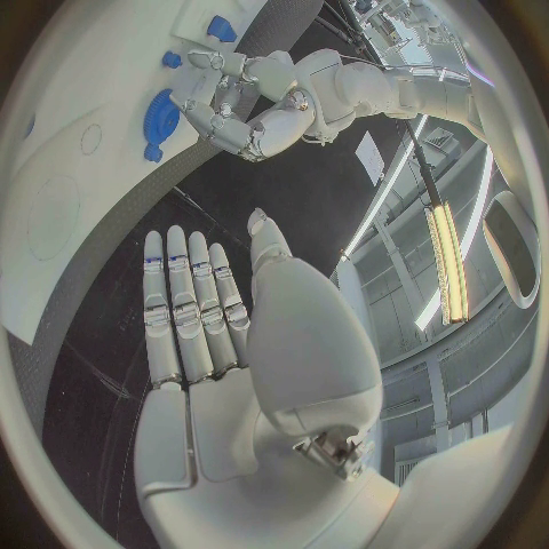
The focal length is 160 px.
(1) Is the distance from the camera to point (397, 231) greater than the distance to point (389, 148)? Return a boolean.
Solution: true
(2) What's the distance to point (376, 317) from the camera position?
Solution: 233 cm
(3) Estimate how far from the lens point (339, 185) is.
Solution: 91 cm
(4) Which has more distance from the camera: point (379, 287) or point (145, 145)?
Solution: point (379, 287)
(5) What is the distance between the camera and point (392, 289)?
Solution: 221 cm
